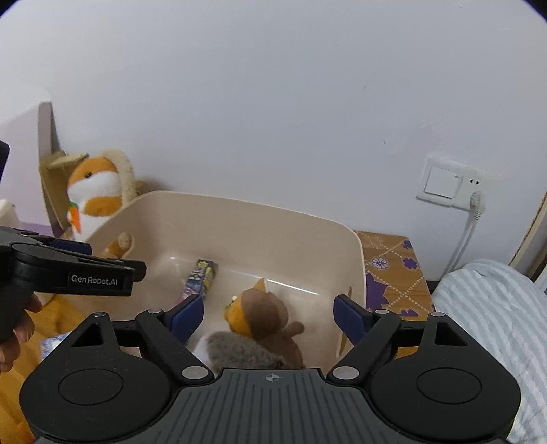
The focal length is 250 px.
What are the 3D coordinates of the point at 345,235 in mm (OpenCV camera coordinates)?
(82, -6, 279)

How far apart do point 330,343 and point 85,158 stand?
542 mm

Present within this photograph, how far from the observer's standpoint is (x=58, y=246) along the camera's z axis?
191 millimetres

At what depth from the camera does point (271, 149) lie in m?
0.41

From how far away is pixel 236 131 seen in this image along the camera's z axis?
394mm

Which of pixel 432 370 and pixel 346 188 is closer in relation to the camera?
pixel 432 370

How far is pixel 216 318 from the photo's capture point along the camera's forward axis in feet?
1.00

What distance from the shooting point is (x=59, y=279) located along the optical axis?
11.4 centimetres

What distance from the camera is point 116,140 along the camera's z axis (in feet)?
1.36

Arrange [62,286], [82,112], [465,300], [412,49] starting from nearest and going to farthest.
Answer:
1. [62,286]
2. [412,49]
3. [465,300]
4. [82,112]

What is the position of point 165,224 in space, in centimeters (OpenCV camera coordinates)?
(-15.9, -2.4, 35.6)

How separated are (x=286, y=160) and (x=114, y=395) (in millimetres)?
415

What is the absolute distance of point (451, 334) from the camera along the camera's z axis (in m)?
0.07

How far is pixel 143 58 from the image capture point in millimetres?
313

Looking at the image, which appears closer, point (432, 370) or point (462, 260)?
point (432, 370)

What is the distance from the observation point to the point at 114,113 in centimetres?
37.9

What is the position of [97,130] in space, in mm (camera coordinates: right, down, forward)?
(-363, -227, 402)

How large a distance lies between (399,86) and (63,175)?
69.7 centimetres

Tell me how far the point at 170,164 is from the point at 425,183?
477mm

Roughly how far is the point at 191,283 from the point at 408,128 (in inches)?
16.18

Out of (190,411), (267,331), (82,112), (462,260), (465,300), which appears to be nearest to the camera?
(190,411)

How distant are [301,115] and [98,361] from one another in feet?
1.31

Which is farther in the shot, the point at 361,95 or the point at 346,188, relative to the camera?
the point at 346,188
